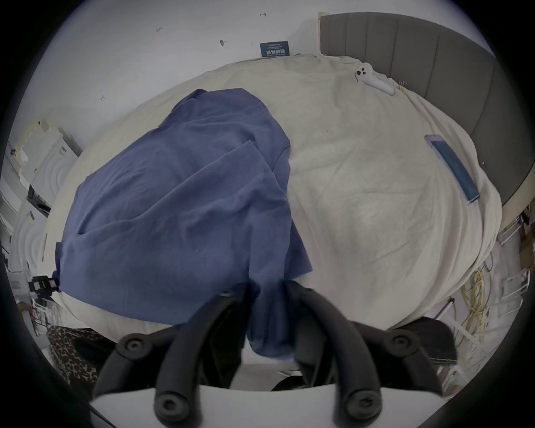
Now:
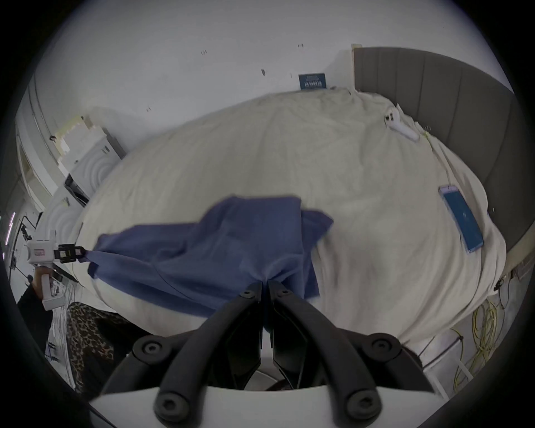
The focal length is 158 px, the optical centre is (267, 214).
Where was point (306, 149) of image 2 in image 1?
[270, 98]
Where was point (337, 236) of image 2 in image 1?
[323, 182]
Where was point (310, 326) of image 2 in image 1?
on the gripper
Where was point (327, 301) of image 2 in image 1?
[327, 274]
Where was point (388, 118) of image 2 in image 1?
[359, 72]
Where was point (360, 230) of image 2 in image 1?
[351, 174]
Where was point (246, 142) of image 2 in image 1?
hidden
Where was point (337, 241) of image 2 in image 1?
[323, 188]
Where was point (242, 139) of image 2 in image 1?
hidden
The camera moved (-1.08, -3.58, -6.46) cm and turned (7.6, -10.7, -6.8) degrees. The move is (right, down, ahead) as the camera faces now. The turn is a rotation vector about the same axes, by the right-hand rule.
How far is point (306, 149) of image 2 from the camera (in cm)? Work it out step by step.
Match in image 1: (270, 98)
Lens distortion: too large to triangulate
Depth ≈ 34.2 cm
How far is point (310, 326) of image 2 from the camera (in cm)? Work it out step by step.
Match in image 1: it moves with the camera, so can't triangulate
Depth ≈ 5.5 cm
